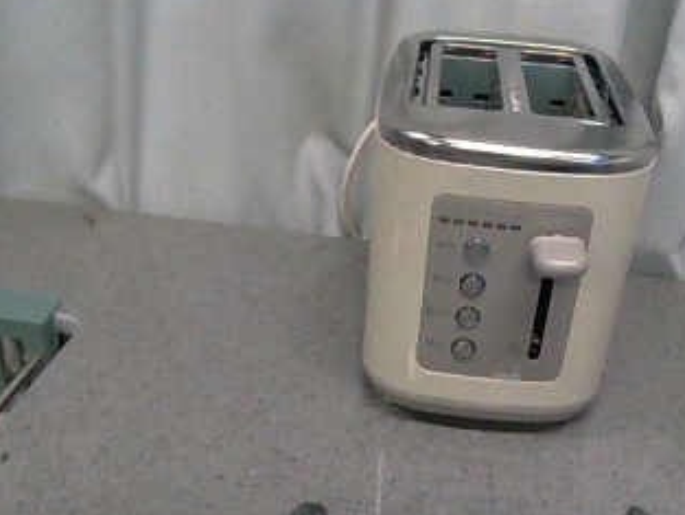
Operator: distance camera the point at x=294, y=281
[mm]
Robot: approx. 694mm
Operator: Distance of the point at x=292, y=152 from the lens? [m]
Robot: approx. 0.757m
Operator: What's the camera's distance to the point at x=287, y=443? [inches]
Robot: approx. 20.0in
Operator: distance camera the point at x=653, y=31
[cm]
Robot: approx. 65.4cm
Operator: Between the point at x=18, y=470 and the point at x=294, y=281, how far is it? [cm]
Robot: approx. 27.3cm
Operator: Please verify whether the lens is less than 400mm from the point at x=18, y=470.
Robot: no
